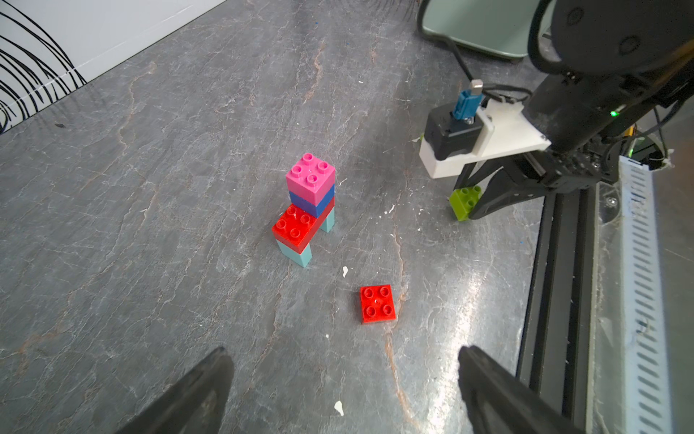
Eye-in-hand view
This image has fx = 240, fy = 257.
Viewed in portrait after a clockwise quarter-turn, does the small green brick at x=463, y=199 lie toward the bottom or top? Bottom
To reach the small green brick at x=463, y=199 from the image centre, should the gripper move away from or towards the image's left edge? Away from
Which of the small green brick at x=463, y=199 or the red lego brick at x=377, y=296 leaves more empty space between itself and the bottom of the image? The small green brick
